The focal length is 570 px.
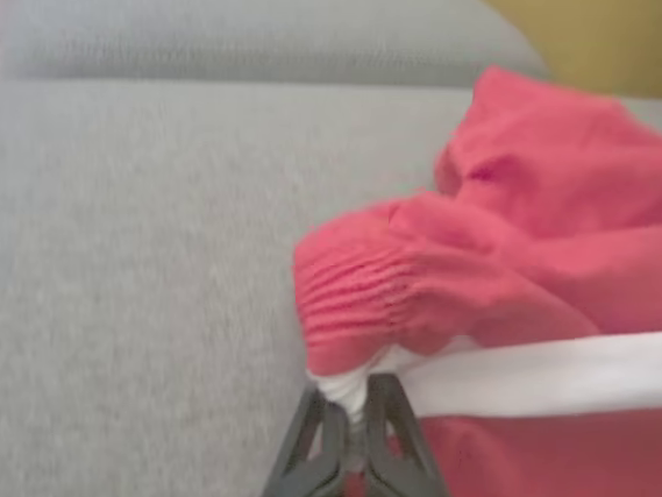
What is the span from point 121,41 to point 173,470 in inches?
18.12

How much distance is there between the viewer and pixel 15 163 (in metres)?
0.26

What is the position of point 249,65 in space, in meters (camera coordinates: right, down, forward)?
(-0.073, -0.163, 0.546)

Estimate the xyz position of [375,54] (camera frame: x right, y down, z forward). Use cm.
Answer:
(4.3, -18.5, 58.0)

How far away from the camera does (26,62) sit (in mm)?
521

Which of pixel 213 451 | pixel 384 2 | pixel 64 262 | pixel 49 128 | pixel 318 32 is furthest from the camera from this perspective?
pixel 384 2

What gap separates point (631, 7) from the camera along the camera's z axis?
0.62 meters

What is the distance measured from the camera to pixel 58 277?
198mm

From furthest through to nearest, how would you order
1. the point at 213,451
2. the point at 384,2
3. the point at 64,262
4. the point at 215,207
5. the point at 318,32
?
the point at 384,2, the point at 318,32, the point at 215,207, the point at 64,262, the point at 213,451

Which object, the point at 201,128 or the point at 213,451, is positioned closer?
the point at 213,451

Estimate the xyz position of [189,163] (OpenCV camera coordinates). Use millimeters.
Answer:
(-64, -38, 268)

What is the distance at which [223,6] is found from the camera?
0.57 metres

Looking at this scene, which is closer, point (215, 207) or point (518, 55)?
point (215, 207)

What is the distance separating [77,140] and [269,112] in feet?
0.34

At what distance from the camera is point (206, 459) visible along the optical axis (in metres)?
0.15

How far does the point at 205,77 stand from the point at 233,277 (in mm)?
370

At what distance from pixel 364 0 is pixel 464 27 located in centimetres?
11.2

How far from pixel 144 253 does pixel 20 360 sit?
0.06 metres

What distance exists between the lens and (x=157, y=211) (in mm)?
235

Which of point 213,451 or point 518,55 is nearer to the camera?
point 213,451

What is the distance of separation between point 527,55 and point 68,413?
2.103 feet

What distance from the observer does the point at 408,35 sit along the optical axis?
60.5 cm

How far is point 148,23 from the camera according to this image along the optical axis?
53.2cm
